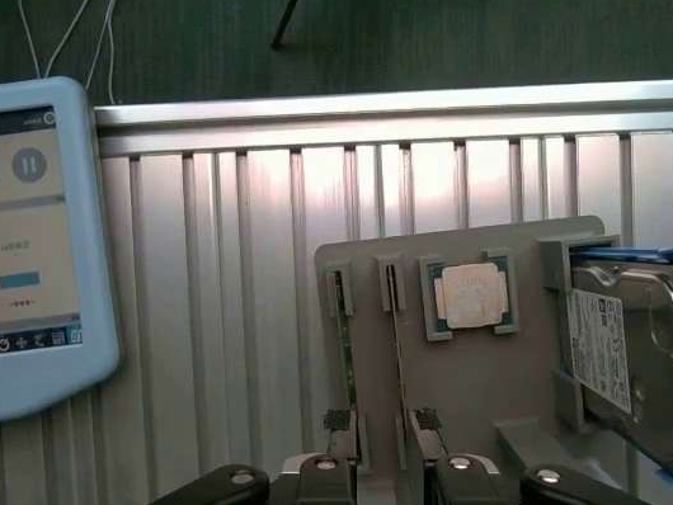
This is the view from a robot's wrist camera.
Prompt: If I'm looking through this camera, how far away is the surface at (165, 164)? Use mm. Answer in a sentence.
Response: The distance between the lens and the surface at (165, 164) is 375 millimetres.

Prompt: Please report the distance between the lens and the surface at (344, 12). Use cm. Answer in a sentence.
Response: The distance between the lens and the surface at (344, 12) is 117.4 centimetres.

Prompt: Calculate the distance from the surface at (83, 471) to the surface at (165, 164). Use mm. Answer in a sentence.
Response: Measured in 3D, the distance from the surface at (83, 471) to the surface at (165, 164) is 241 millimetres.

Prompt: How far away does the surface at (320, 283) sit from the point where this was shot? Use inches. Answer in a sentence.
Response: Looking through the camera, the surface at (320, 283) is about 14.2 inches away.

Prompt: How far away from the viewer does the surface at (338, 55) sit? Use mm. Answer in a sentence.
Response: The z-distance from the camera to the surface at (338, 55) is 1171 millimetres.

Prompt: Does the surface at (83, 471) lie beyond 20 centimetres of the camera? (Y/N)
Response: Y

